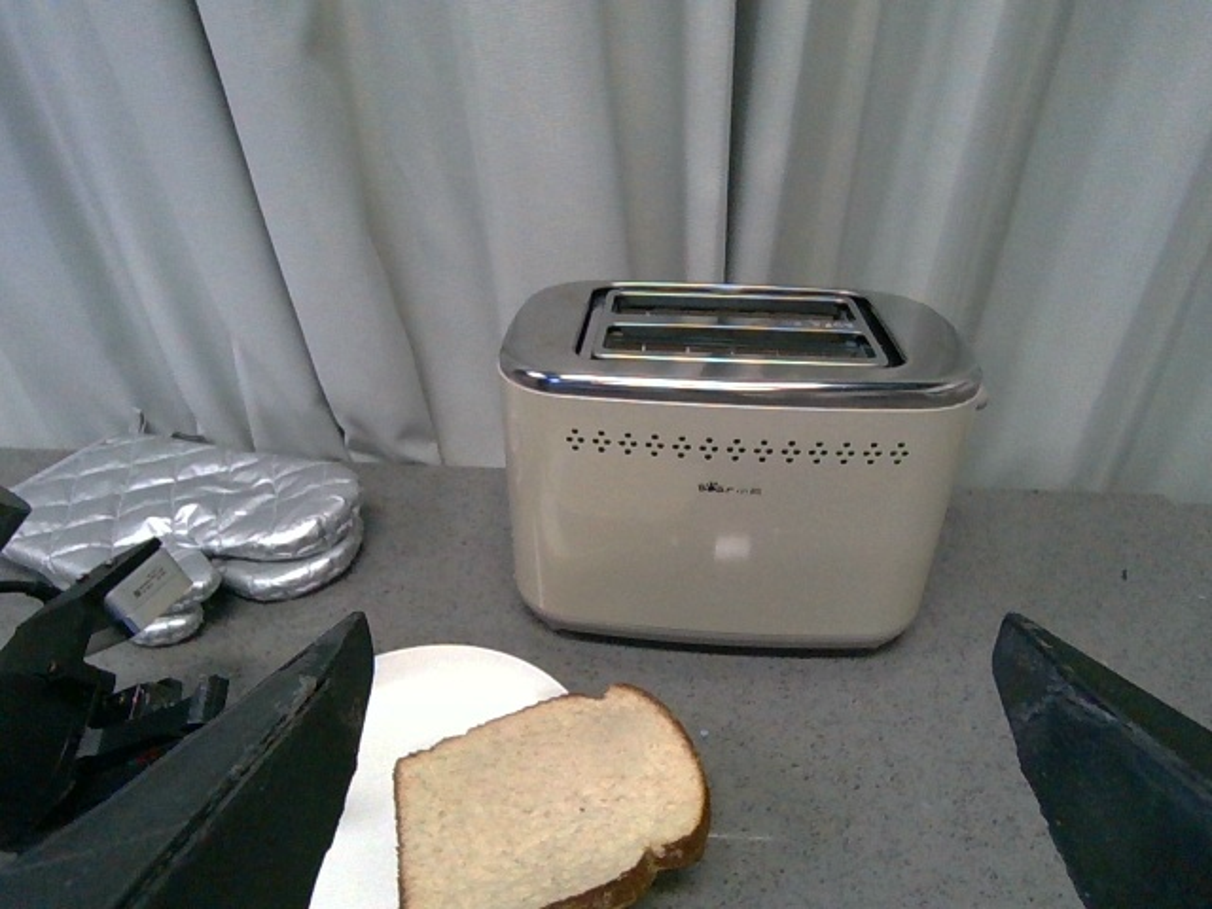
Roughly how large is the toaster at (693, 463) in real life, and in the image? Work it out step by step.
True size: about 23.4 cm
Endpoints: (506, 457), (953, 473)
Apparent size = sqrt((953 - 506)^2 + (473 - 457)^2) = 447 px
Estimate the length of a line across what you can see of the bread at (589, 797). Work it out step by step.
True size: about 14.4 cm
Endpoints: (395, 809), (707, 791)
Apparent size = sqrt((707 - 395)^2 + (809 - 791)^2) = 313 px
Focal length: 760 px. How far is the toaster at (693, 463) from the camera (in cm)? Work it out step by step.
Distance from the camera = focal length * true size / apparent size = 760 * 23.4 / 447 = 39.8 cm
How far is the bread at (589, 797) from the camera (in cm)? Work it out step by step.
Distance from the camera = focal length * true size / apparent size = 760 * 14.4 / 313 = 35.0 cm
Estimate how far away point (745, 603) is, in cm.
42.9
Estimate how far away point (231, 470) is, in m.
0.565
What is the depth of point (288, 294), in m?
0.567
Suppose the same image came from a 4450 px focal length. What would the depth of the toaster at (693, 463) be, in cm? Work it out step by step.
Distance from the camera = focal length * true size / apparent size = 4450 * 23.4 / 447 = 233.0 cm
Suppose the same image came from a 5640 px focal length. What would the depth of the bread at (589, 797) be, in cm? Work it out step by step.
Distance from the camera = focal length * true size / apparent size = 5640 * 14.4 / 313 = 259.5 cm
